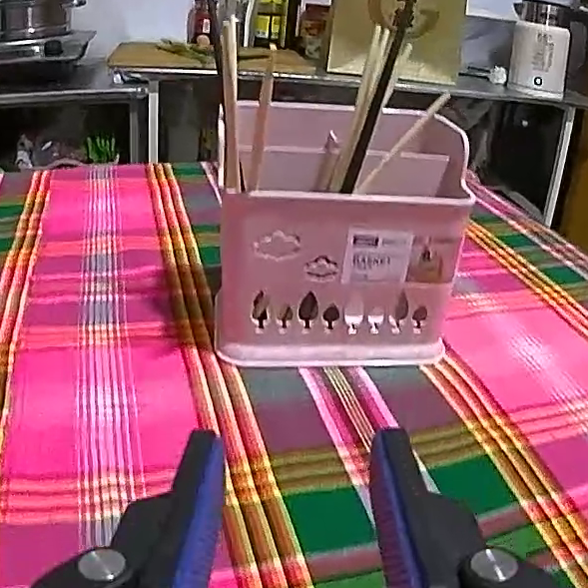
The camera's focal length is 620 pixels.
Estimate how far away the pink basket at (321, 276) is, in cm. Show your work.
Real span ≈ 13.9 cm
Opposite edges: (220, 231), (463, 244)
Span in the image = √((463 − 220)² + (244 − 231)²) = 243 px
Distance = focal length × real span / span in the image = 620 × 13.9 / 243 = 35.5 cm
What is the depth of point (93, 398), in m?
0.327
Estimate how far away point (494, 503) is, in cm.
28.0
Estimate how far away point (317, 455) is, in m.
0.306
